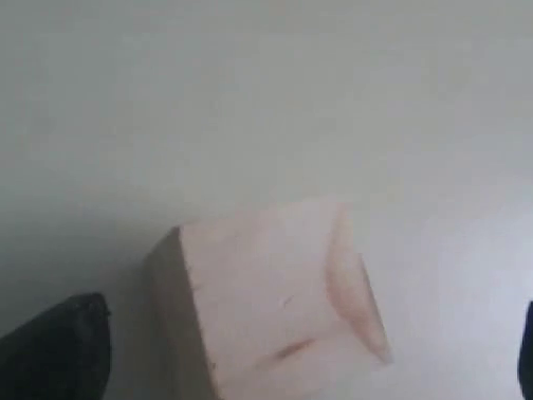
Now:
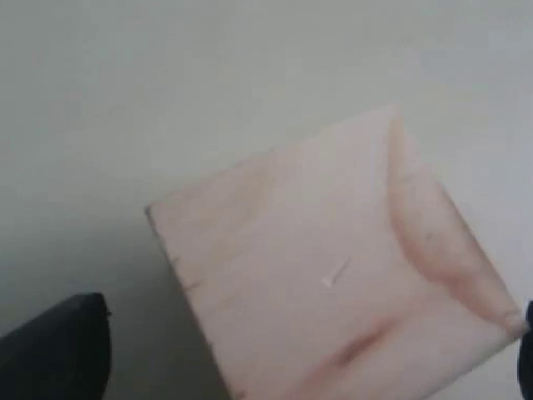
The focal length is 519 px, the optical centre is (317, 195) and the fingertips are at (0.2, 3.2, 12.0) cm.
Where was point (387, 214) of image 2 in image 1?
[324, 270]
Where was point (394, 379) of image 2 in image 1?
[309, 374]
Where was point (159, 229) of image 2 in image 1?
[183, 245]
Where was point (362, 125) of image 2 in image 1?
[319, 208]
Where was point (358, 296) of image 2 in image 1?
[297, 318]
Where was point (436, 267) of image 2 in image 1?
[346, 310]
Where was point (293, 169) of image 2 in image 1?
[272, 225]
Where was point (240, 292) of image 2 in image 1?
[226, 298]
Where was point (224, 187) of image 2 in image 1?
[228, 227]
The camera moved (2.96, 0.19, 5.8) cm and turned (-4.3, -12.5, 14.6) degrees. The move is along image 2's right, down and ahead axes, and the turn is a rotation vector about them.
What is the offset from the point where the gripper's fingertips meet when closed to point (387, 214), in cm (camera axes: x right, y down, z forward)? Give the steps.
Same point in image 1: (324, 270)
Lens distortion: small
Without the rotation = (324, 270) rotated by (4.3, 12.5, -14.6) degrees = (452, 214)
Parallax in x = 452 − 387 = 65 px
Pixels from centre = 452 − 317 = 135 px
Depth = (focal length × move right − pixels from centre × move ahead) / parallax = (519 × 2.96 − 135 × 5.8) / 65 = (1536.24 − 783) / 65 = 753.24 / 65 = 11.6 cm
Right of the camera = (x − centre x) × depth / focal length = (387 − 317) × 11.6 / 519 = 1.6 cm
Down from the camera = (y − centre y) × depth / focal length = (214 − 195) × 11.6 / 519 = 0.4 cm
From the fingertips = (right, down, depth) − fingertips = (1.6, 0.4, 11.6) − (0.2, 3.2, 12.0) = (1.4, -2.8, -0.4) cm
Would closing now pinch that exact spot? no
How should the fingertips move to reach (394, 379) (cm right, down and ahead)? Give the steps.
Same point in image 1: (309, 374)
Lens distortion: small
Without the rotation = (309, 374) rotated by (4.3, 12.5, -14.6) degrees = (463, 318)
Parallax in x = 463 − 394 = 69 px
Pixels from centre = 463 − 317 = 146 px
Depth = (focal length × move right − pixels from centre × move ahead) / parallax = (519 × 2.96 − 146 × 5.8) / 69 = (1536.24 − 846.8) / 69 = 689.44 / 69 = 10.0 cm
Right of the camera = (x − centre x) × depth / focal length = (394 − 317) × 10.0 / 519 = 1.5 cm
Down from the camera = (y − centre y) × depth / focal length = (379 − 195) × 10.0 / 519 = 3.5 cm
From the fingertips = (right, down, depth) − fingertips = (1.5, 3.5, 10.0) − (0.2, 3.2, 12.0) = (1.3, 0.3, -2.0) cm
Would closing now pinch that exact spot? yes
